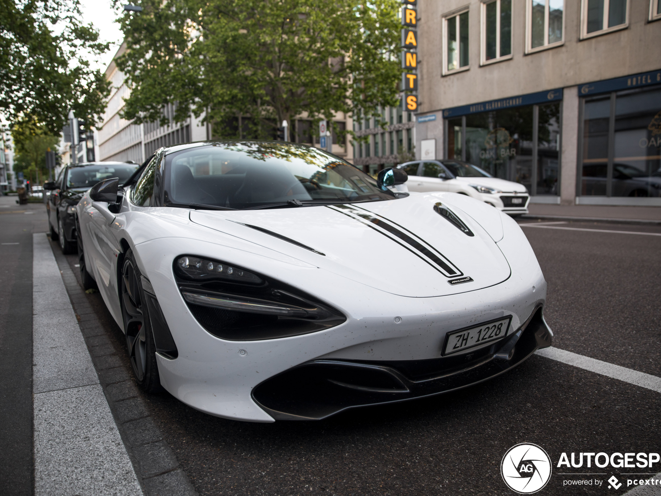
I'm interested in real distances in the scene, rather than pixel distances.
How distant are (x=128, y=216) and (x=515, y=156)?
710 inches

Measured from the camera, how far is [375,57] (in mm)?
24376

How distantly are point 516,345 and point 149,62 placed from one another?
25.7 m

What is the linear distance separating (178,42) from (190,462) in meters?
26.0

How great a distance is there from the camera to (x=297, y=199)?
3.09m

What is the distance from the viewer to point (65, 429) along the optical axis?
228 cm

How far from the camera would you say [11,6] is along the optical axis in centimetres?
2062

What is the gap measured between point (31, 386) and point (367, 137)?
2580 cm

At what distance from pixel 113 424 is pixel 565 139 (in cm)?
1787

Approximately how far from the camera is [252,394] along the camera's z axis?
6.61ft

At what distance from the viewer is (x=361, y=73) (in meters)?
24.7

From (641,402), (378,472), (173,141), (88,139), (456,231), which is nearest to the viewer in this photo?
(378,472)

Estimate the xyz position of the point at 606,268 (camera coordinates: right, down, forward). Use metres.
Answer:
(2.92, 0.21, 5.74)

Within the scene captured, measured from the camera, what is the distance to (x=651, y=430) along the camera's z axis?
6.98 ft

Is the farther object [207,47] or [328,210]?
[207,47]

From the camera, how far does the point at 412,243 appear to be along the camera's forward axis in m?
2.52

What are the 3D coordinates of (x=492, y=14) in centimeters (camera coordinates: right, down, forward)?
(579, -833, 1926)

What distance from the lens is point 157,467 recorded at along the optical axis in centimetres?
197

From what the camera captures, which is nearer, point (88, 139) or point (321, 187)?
point (321, 187)

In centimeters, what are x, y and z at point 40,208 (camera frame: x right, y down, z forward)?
(-1353, -183, 2454)

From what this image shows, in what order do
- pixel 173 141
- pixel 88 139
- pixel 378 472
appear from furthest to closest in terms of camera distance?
pixel 173 141
pixel 88 139
pixel 378 472

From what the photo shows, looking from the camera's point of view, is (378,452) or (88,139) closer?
(378,452)

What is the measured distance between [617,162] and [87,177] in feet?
48.2
